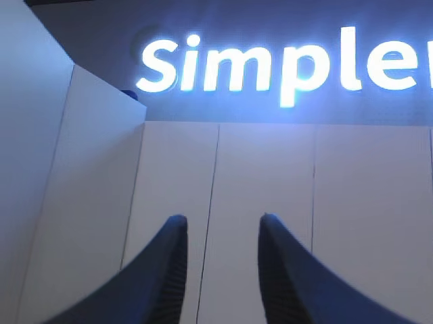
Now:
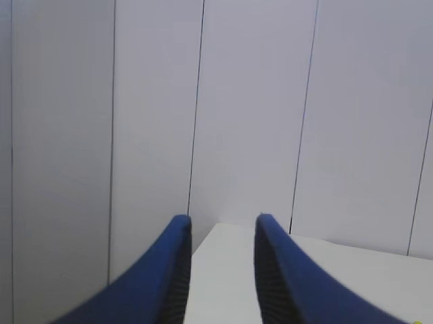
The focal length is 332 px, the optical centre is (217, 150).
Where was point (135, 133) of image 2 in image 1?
hidden
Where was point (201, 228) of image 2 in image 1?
out of view
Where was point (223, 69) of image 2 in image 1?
[227, 245]
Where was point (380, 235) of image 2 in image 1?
out of view
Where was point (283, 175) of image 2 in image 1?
out of view
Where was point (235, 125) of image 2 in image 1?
[237, 305]
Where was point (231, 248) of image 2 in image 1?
out of view
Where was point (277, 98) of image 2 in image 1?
hidden
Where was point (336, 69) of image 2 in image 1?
[335, 254]
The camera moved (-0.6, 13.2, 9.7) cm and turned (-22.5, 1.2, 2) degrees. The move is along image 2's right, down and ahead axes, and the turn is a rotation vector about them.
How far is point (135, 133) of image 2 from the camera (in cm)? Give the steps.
Same point in image 1: hidden, so can't triangulate
Depth ~ 120.6 cm
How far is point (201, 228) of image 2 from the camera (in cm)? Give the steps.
Same point in image 1: out of view, so can't triangulate
Depth ~ 121.3 cm
